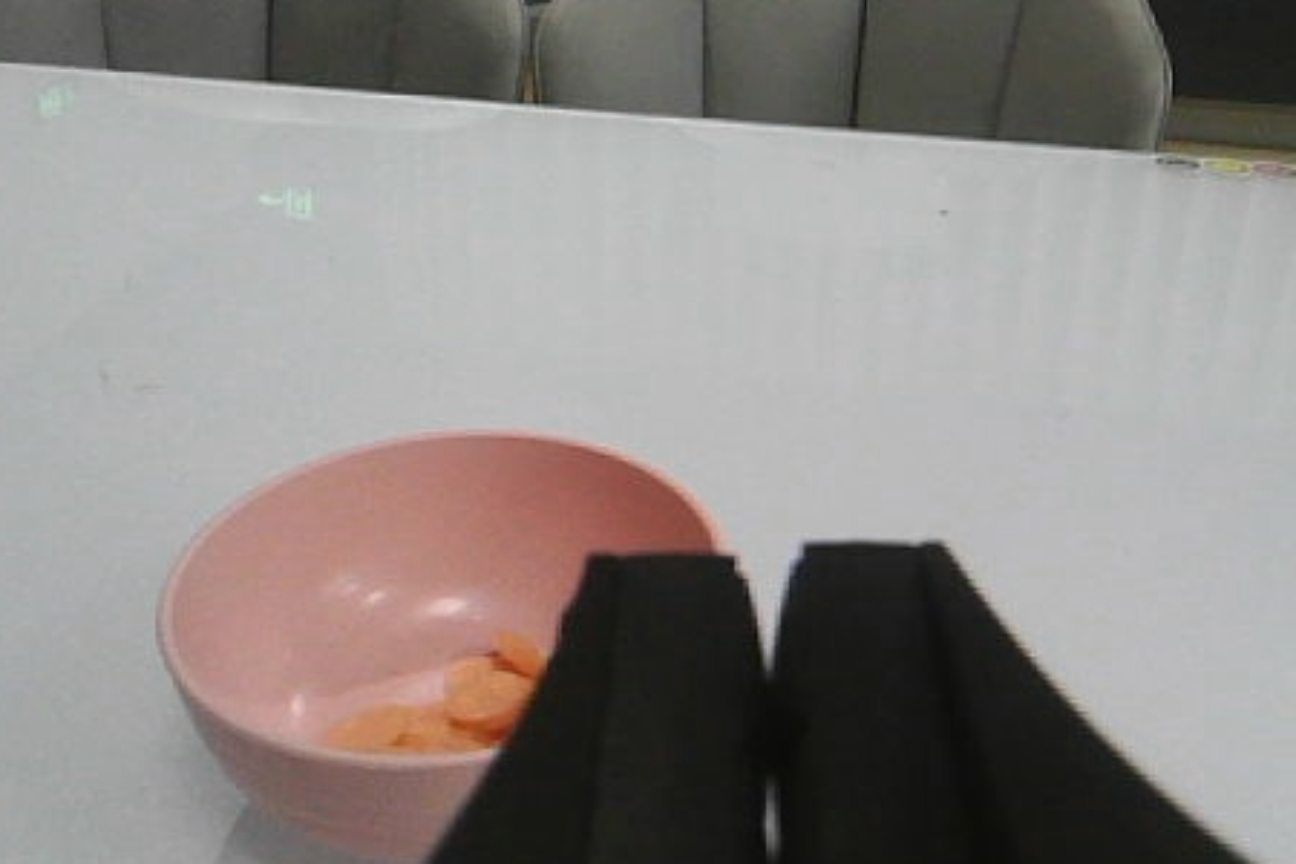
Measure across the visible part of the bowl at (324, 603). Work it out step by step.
Real span ~ 12.8 cm
Opposite edges: (230, 778), (558, 438)
Apparent span = sqrt((558 - 230)**2 + (778 - 438)**2) = 472 px
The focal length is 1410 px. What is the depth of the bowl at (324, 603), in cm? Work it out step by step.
Distance = focal length * real span / apparent span = 1410 * 12.8 / 472 = 38.2 cm
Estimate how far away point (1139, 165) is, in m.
0.847
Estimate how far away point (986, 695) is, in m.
0.090
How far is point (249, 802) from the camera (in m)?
0.354
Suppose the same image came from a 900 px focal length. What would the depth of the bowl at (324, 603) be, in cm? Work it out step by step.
Distance = focal length * real span / apparent span = 900 * 12.8 / 472 = 24.4 cm
